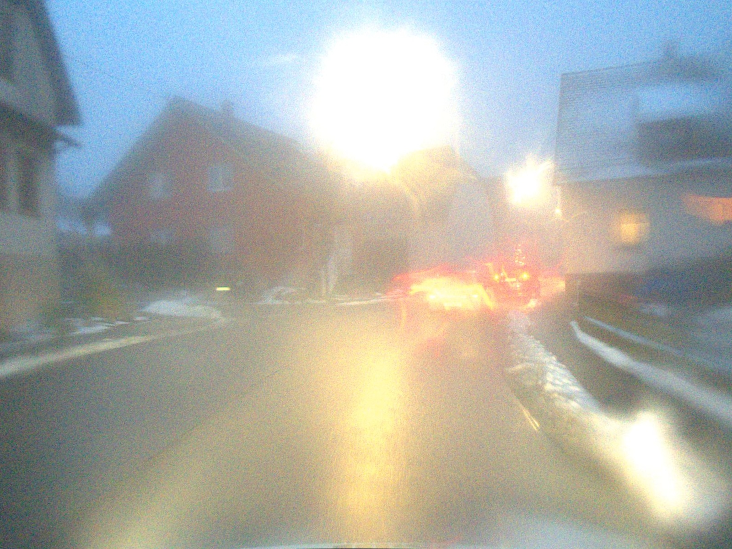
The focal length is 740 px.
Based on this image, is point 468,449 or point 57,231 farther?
point 57,231

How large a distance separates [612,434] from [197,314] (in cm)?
1677

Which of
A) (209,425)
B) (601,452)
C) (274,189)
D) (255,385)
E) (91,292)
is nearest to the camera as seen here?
(601,452)

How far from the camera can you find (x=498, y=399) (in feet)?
29.7

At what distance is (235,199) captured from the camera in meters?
35.6

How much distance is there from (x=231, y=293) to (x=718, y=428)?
2474 cm

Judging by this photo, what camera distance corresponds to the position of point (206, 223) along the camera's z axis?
36.1 meters

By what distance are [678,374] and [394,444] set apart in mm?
4651

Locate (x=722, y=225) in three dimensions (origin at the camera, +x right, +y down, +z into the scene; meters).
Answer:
(12.40, -1.63, 25.94)

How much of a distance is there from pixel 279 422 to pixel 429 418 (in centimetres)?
153

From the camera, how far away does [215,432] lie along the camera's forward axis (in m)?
7.08

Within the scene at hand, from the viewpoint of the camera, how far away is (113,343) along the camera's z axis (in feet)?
45.1

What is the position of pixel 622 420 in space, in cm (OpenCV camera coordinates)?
(224, 122, 650)

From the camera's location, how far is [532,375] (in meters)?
10.5

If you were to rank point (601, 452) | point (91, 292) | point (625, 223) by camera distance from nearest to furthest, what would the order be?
1. point (601, 452)
2. point (91, 292)
3. point (625, 223)

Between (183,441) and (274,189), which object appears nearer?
(183,441)

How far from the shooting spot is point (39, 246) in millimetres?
17335

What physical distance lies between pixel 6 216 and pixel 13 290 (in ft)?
5.12

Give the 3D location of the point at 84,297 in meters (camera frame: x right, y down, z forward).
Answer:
(-7.37, 0.57, 19.25)

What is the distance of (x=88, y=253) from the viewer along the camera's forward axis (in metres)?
19.5

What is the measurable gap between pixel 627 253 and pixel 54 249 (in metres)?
19.2

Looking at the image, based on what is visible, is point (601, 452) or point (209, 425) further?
point (209, 425)

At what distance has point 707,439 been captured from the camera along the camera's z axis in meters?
6.48
